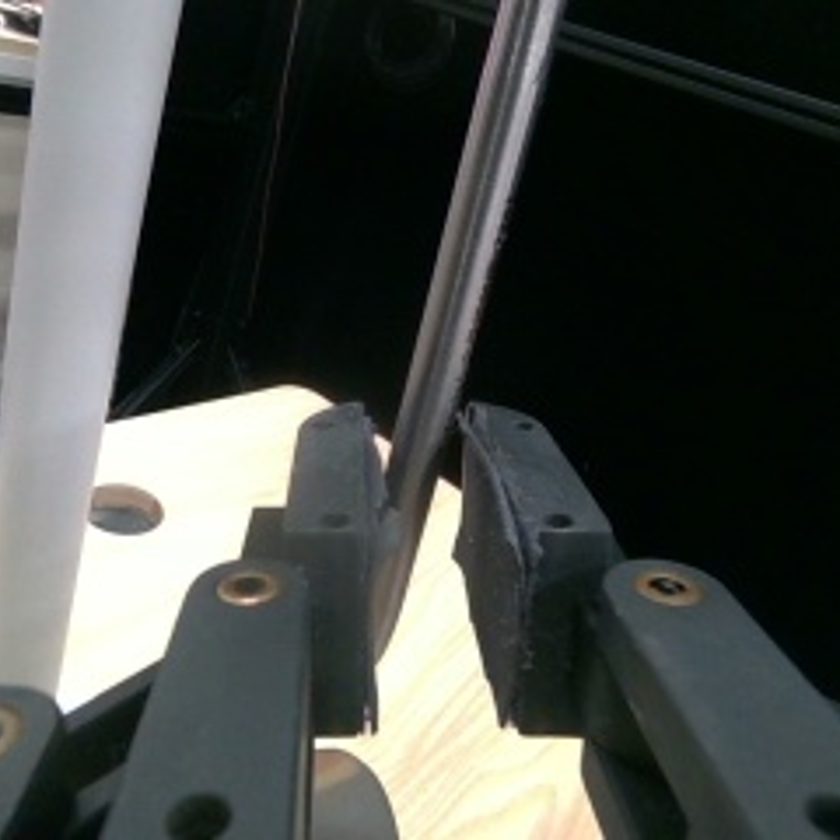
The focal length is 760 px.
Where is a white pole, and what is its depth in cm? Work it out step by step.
Location: (71, 376)
Edge pixels: (9, 328), (116, 348)
Span in pixels = √((116 − 9)² + (348 − 328)²) = 109 px
Physical span ≈ 1.7 cm
Depth = focal length × physical span ÷ span in pixels = 760 × 1.7 ÷ 109 = 11.9 cm
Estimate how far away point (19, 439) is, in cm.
13.4
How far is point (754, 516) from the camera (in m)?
1.095
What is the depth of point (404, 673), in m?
0.411
